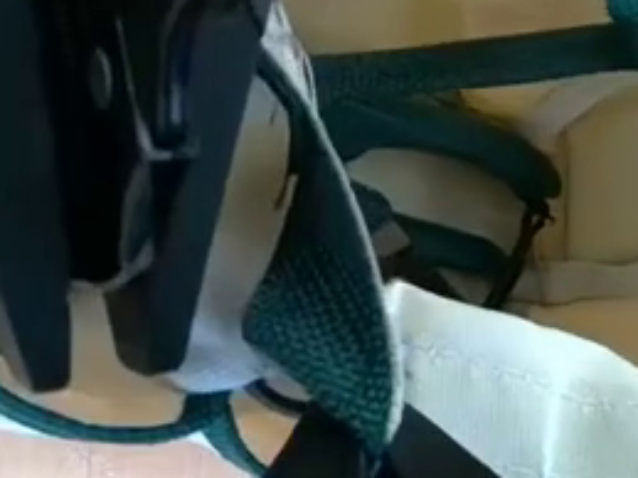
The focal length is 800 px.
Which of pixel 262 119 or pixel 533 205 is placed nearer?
pixel 262 119

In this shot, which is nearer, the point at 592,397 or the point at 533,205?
the point at 592,397

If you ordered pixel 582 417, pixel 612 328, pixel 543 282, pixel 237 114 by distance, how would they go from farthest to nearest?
pixel 543 282 > pixel 612 328 > pixel 582 417 > pixel 237 114

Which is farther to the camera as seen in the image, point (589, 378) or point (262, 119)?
point (589, 378)

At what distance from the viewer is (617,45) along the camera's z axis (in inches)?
7.50

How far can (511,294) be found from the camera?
23.4 centimetres

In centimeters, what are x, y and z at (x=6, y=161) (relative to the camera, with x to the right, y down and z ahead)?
(-3.0, -0.7, 7.6)

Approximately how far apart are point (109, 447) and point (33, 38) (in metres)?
0.153

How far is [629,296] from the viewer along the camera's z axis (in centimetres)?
20.5

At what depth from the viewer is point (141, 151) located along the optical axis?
0.262 feet

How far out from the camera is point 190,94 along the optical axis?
76 mm

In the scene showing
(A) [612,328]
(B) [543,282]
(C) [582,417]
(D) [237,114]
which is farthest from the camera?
(B) [543,282]

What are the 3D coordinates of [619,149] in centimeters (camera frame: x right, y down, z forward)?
(7.8, -2.3, 21.2)

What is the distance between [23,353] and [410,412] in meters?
0.045

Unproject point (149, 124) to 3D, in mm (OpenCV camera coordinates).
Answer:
(-16, -11, 78)

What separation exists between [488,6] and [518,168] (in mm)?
55

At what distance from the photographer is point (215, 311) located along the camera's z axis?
0.096m

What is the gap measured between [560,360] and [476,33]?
0.311 ft

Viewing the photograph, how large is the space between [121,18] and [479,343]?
0.073 meters

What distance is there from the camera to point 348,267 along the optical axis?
0.298 feet

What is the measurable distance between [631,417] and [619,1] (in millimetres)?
98

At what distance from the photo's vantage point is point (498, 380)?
121mm

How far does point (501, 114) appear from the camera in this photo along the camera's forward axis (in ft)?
0.735
